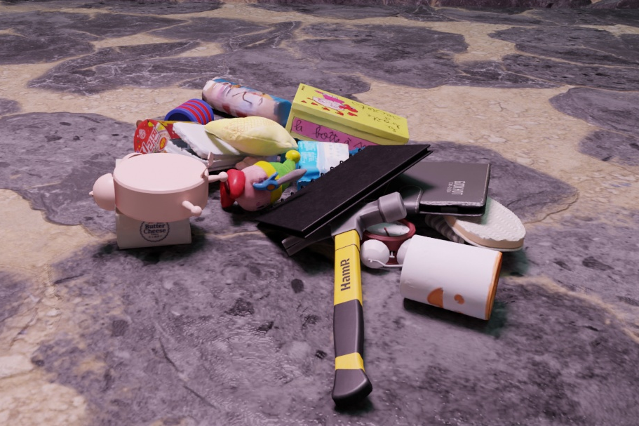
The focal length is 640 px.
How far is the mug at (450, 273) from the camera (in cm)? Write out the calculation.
Endpoints: (401, 267), (496, 287)
Physical size ≈ 11.8 cm
Apparent size = √((496 − 401)² + (287 − 267)²) = 97 px
Depth = focal length × physical size / apparent size = 640 × 11.8 / 97 = 77.9 cm
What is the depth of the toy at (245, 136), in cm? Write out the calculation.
Endpoints: (208, 132), (289, 133)
Physical size ≈ 14.0 cm
Apparent size = √((289 − 208)² + (133 − 132)²) = 81 px
Depth = focal length × physical size / apparent size = 640 × 14.0 / 81 = 110.6 cm
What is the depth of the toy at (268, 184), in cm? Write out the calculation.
Endpoints: (219, 188), (306, 171)
Physical size ≈ 13.7 cm
Apparent size = √((306 − 219)² + (188 − 171)²) = 89 px
Depth = focal length × physical size / apparent size = 640 × 13.7 / 89 = 98.5 cm
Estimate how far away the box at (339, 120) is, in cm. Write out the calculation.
Endpoints: (291, 103), (407, 142)
Physical size ≈ 23.0 cm
Apparent size = √((407 − 291)² + (142 − 103)²) = 122 px
Depth = focal length × physical size / apparent size = 640 × 23.0 / 122 = 120.7 cm
